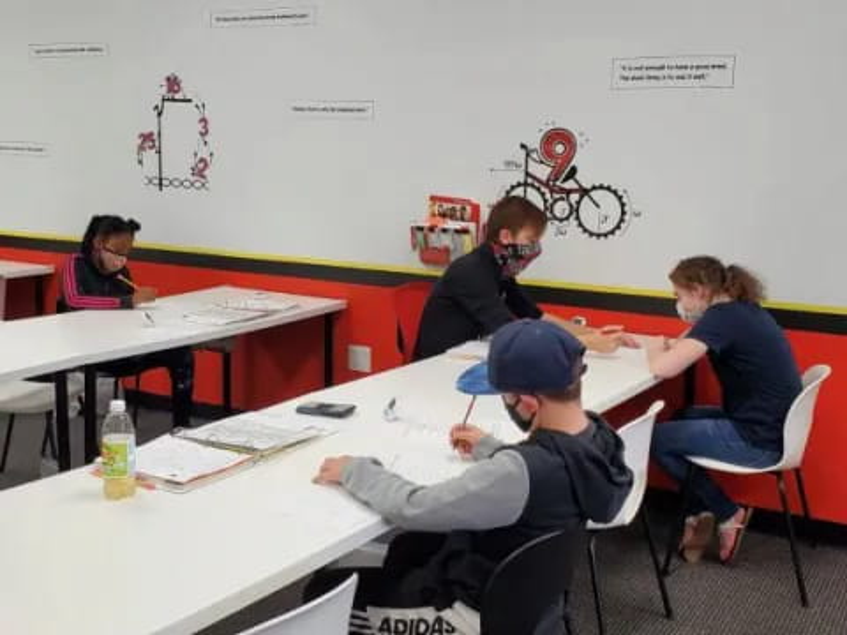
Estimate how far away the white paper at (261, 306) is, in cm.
451.2
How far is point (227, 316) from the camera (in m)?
4.188
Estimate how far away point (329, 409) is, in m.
2.764
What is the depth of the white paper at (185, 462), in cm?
230.1
